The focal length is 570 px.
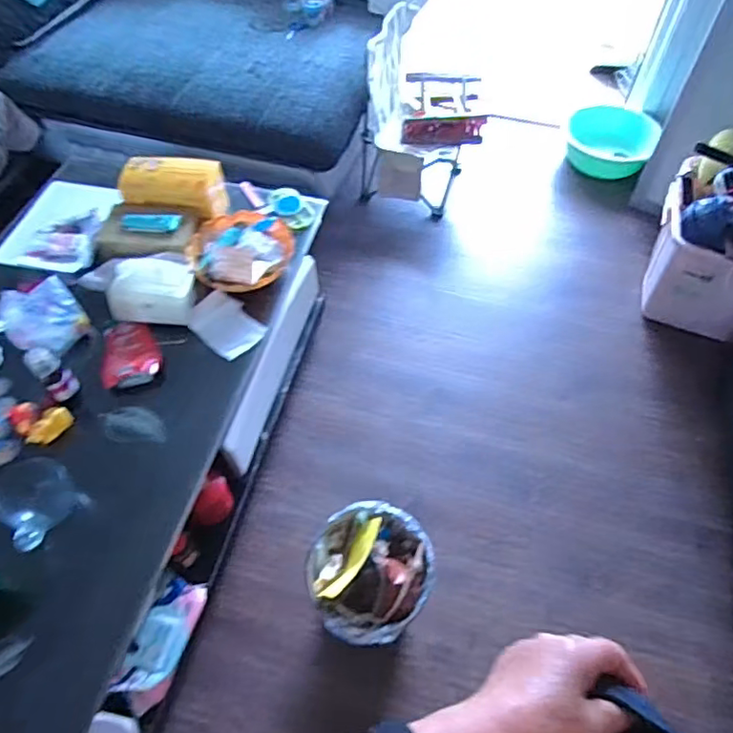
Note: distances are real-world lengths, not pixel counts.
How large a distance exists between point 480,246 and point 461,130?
1.854ft

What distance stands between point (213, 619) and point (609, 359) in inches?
48.46

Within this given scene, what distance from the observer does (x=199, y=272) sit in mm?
1166

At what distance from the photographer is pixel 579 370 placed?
62.93 inches

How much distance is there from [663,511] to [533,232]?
1.28 meters

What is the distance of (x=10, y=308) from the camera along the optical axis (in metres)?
1.10

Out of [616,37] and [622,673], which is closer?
[622,673]

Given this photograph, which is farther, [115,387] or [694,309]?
[694,309]

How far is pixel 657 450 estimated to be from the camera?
140.2cm

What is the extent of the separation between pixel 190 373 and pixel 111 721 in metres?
0.60

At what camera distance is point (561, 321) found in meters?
1.71

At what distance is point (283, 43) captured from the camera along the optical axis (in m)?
1.83

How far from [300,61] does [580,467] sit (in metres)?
1.46

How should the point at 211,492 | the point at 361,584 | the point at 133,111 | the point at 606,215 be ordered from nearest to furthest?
the point at 361,584, the point at 211,492, the point at 133,111, the point at 606,215

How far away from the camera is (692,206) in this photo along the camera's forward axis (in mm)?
1416

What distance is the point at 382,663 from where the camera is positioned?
53.08 inches

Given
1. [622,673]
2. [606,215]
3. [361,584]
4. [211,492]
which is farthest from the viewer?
[606,215]

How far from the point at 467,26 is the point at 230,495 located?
2.03 meters

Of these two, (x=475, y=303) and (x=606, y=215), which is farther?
(x=606, y=215)

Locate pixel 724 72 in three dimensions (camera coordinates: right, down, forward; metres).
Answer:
(1.010, -0.830, 1.607)

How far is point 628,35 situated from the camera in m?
2.26

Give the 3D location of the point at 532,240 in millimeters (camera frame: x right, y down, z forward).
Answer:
(662, -505, 2279)

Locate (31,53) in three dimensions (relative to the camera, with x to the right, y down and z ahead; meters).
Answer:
(-1.040, -0.972, 1.773)
